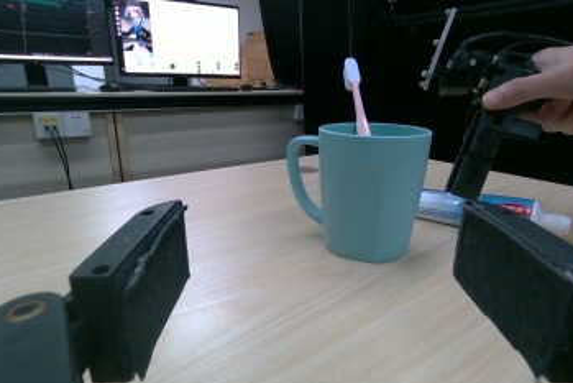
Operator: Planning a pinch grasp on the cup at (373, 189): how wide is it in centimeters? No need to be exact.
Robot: 11 centimetres
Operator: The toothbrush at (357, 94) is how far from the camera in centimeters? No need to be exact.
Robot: 32 centimetres
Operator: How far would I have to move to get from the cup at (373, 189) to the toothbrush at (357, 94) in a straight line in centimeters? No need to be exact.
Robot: 11 centimetres
